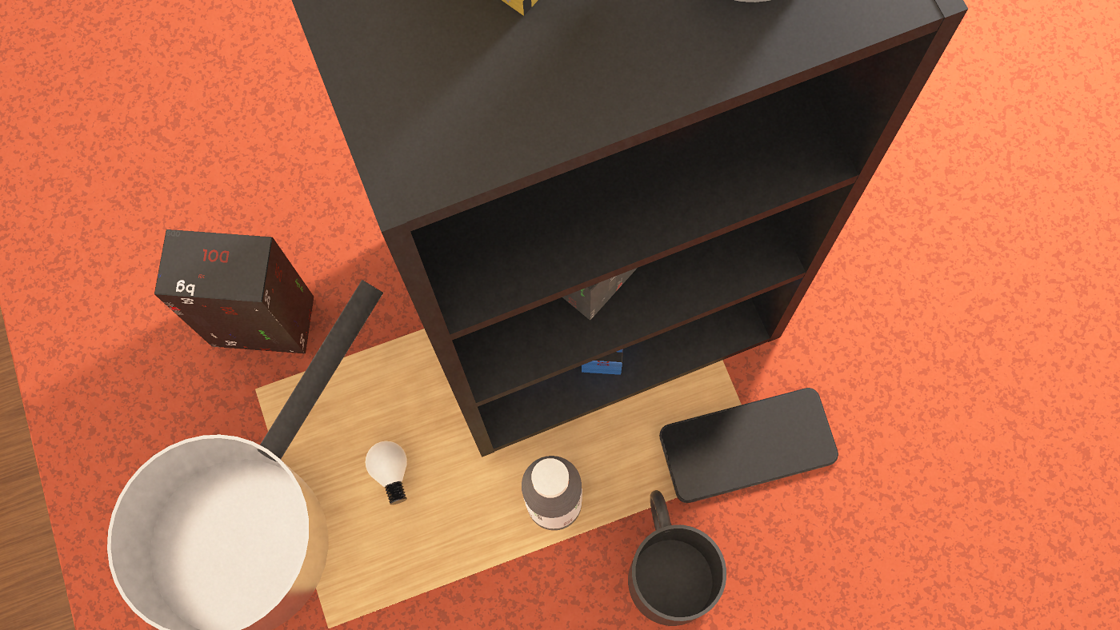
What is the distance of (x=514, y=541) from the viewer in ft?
3.68

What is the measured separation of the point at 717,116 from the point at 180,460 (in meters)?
0.59

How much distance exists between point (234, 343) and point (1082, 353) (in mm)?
801

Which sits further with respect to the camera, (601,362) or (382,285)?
(382,285)

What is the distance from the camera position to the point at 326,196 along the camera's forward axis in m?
1.23

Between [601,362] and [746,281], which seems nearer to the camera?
[746,281]

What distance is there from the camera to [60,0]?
1294 millimetres

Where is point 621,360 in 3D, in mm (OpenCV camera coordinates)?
(55, 41, 1111)

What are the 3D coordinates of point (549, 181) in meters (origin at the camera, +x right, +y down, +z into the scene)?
(-0.007, -0.085, 0.790)

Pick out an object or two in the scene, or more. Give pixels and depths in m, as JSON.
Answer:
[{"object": "pot", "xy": [230, 516], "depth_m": 1.130}, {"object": "mug", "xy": [675, 571], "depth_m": 1.110}]

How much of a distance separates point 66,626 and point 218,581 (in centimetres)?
74.9

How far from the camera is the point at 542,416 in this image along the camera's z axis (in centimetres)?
114.2

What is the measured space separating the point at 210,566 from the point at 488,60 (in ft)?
2.26

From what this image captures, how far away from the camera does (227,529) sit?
1.13 m

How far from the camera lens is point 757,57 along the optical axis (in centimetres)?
59.6

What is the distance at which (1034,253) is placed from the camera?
3.920 feet

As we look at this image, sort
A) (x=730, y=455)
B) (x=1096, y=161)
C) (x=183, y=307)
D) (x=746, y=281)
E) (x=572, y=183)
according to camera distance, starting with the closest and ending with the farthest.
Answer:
(x=572, y=183) → (x=746, y=281) → (x=183, y=307) → (x=730, y=455) → (x=1096, y=161)

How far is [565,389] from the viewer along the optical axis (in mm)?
1149
